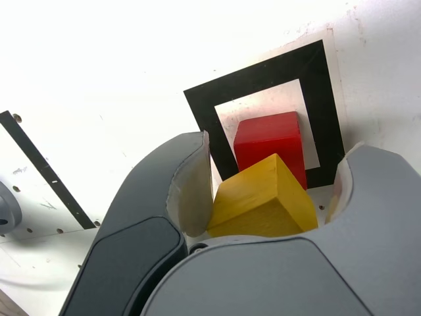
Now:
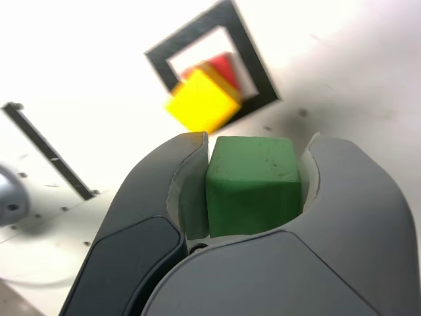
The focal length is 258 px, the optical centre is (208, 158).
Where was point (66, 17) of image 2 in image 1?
[86, 25]
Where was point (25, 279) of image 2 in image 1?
[12, 280]
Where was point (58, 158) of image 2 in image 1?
[56, 181]
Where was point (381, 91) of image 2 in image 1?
out of view
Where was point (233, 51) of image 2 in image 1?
[305, 113]
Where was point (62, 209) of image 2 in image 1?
[57, 230]
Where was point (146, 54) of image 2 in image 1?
[187, 93]
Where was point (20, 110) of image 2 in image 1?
[18, 123]
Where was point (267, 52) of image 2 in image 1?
[352, 124]
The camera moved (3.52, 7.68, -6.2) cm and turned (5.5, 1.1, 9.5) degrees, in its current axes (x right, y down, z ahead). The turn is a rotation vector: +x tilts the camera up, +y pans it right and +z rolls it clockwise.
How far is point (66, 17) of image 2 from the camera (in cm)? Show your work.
Same point in image 1: (86, 25)
Lens distortion: small
Corrected for the turn = (86, 25) rotated by (-5.5, -1.1, -9.5) degrees = (67, 75)
Shift in y = 75 − 17 = 58 px
Pixels from centre = 75 − 158 = -83 px
Depth = (focal length × move down − pixels from centre × move ahead) / shift = (258 × 7.68 − (-83) × (-6.2)) / 58 = (1981.44 − 514.6) / 58 = 1466.84 / 58 = 25.3 cm
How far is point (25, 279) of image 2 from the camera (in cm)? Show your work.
Same point in image 1: (12, 280)
Lens distortion: small
Corrected for the turn = (12, 280) rotated by (-5.5, -1.1, -9.5) degrees = (19, 348)
Shift in y = 348 − 279 = 69 px
Pixels from centre = 348 − 158 = 190 px
Depth = (focal length × move down − pixels from centre × move ahead) / shift = (258 × 7.68 − 190 × (-6.2)) / 69 = (1981.44 − (-1178)) / 69 = 3159.44 / 69 = 45.8 cm
